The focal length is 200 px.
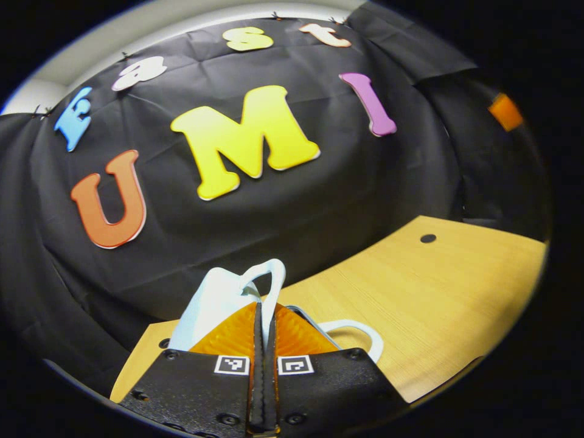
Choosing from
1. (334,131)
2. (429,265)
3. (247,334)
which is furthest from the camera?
(334,131)

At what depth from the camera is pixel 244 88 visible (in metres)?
0.507

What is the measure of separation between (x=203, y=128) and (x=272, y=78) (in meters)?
0.329

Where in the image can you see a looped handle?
(269, 274)

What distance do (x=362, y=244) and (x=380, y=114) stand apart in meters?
0.602

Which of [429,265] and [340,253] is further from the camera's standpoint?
[340,253]

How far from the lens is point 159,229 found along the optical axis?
49.8cm

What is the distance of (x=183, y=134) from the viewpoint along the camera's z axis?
0.486 m

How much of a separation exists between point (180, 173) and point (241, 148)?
20.3cm

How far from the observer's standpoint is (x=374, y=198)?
683mm

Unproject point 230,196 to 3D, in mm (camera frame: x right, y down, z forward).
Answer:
(-180, -75, 547)

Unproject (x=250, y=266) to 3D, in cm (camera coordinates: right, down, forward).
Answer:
(-12.9, 17.1, 58.6)

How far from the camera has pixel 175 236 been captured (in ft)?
1.690

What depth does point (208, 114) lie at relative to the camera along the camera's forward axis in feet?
1.624

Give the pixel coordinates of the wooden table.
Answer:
(427, 292)

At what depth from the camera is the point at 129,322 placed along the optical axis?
18.27 inches

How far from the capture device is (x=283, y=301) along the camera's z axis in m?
0.540

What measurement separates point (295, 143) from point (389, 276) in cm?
53.5

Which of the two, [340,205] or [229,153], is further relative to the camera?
[340,205]
